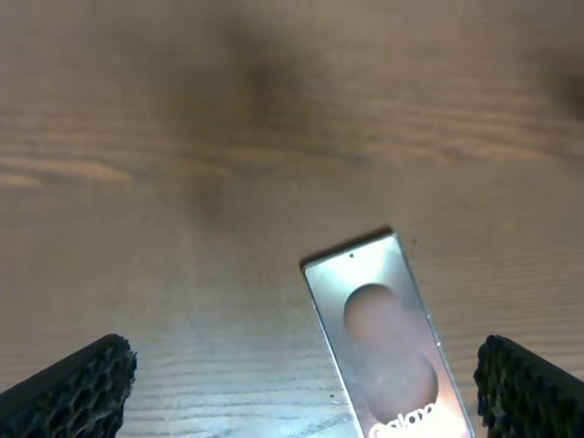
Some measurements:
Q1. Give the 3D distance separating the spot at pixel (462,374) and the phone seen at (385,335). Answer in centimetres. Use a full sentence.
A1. The segment joining the spot at pixel (462,374) and the phone seen at (385,335) has a length of 7.2 centimetres.

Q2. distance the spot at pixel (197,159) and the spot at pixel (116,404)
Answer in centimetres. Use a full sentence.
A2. In the real scene, the spot at pixel (197,159) and the spot at pixel (116,404) are separated by 22.4 centimetres, point to point.

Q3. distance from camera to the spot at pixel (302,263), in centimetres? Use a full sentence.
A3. The distance from the camera to the spot at pixel (302,263) is 29.3 centimetres.

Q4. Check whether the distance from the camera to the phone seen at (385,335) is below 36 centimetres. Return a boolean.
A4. true

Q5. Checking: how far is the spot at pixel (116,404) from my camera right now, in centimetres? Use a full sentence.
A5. The camera sees the spot at pixel (116,404) at a depth of 9.1 centimetres.

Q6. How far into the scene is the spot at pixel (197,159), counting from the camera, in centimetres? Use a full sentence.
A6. The picture puts the spot at pixel (197,159) at a depth of 29.6 centimetres.

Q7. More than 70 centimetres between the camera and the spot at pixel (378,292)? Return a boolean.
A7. false

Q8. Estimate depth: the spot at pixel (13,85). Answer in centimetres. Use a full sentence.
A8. The spot at pixel (13,85) lies at roughly 28.9 centimetres from the camera.

